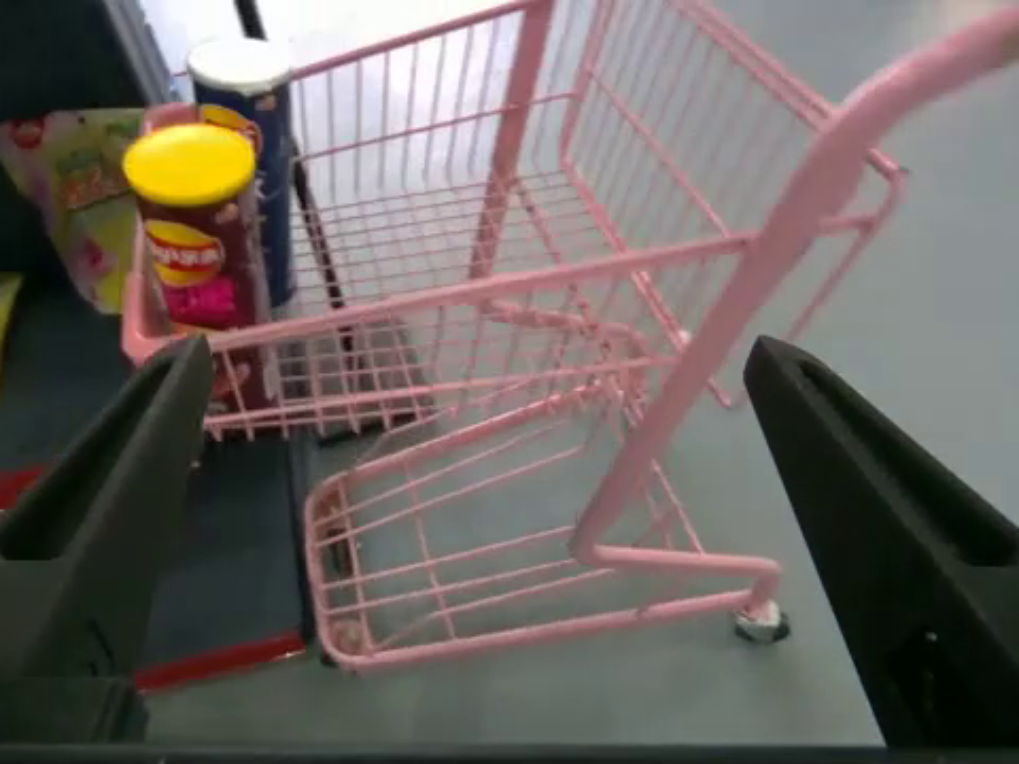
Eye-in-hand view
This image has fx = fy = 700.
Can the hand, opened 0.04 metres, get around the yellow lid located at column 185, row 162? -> Nope.
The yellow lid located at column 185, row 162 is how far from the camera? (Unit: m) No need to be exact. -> It's about 0.37 metres away.
